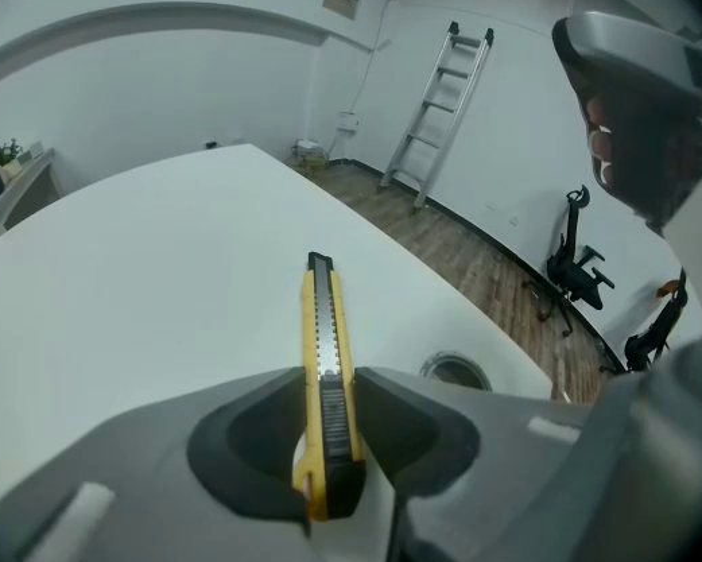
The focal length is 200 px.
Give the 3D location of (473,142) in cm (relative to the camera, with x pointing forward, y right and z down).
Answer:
(144.2, 110.9, -118.3)

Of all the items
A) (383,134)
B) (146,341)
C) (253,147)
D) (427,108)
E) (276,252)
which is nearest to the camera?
(146,341)

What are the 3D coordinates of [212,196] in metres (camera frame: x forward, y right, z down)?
(0.197, -0.164, -0.101)

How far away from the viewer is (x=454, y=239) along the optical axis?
167.9cm

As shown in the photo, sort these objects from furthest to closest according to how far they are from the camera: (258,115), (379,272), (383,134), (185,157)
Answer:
(383,134) > (258,115) > (185,157) > (379,272)

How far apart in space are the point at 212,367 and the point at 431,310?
0.603 ft

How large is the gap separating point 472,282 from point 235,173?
1.517 metres

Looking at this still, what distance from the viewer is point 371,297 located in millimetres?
177

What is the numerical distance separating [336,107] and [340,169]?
67.5 cm

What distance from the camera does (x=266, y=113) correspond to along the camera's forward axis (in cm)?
127.8

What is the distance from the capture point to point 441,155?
1578 millimetres

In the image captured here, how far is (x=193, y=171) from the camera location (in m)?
0.222

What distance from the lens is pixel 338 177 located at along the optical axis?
191.7 cm

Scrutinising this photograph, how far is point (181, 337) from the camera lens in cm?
10.6

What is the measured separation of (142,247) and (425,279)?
0.284 meters

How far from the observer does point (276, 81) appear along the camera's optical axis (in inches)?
44.32

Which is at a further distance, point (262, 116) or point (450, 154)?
point (450, 154)

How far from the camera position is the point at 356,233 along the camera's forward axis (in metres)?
0.227

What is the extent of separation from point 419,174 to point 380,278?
2.063 m

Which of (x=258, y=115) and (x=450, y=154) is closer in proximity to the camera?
(x=258, y=115)

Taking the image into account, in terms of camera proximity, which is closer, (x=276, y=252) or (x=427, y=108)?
(x=276, y=252)

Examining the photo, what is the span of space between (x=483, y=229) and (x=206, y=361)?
7.346 feet

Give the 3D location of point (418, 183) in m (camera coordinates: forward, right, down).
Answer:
(1.942, 0.714, -0.988)
